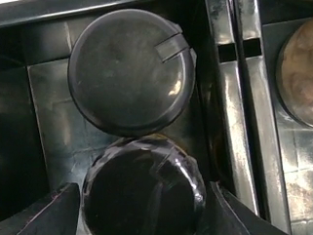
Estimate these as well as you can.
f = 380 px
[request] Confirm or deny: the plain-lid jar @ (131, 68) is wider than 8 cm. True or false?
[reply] false
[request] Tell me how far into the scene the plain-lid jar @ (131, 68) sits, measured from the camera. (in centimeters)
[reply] 12.0
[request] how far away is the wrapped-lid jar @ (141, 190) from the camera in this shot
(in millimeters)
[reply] 123
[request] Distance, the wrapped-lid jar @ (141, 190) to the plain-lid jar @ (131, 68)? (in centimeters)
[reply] 3.9
